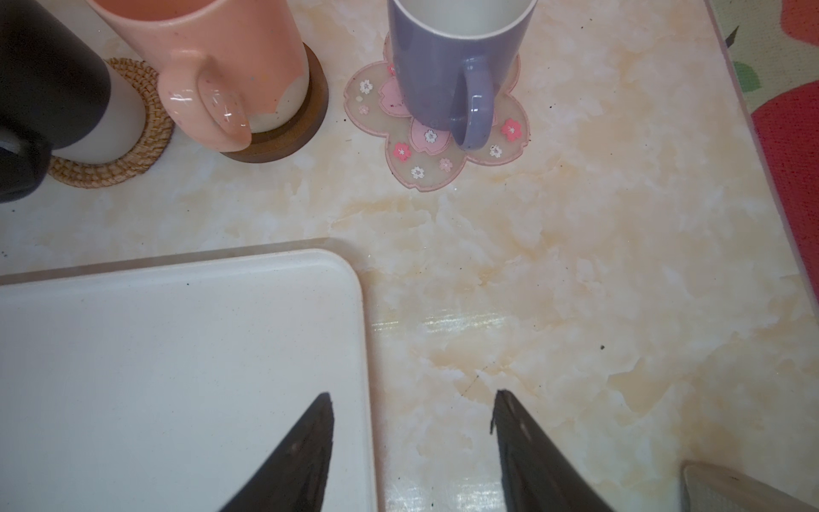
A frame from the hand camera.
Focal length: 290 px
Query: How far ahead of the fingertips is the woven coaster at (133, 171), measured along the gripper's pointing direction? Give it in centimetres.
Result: Approx. 15.9 centimetres.
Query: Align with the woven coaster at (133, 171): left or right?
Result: Left.
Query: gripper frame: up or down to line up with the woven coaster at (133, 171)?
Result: Up.
